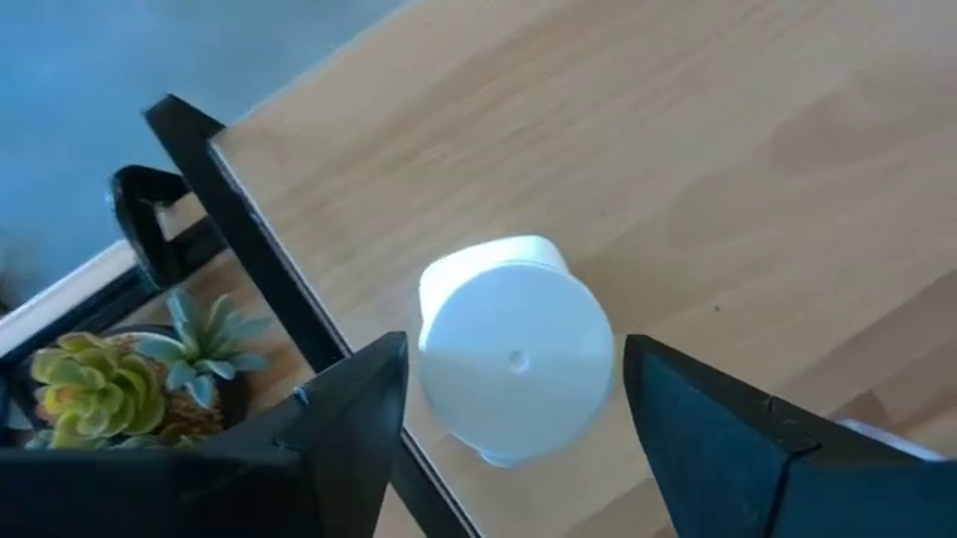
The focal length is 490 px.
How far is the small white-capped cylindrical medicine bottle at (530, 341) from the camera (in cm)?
9.6
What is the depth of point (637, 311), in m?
0.177
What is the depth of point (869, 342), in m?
0.176
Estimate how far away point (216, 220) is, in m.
0.147
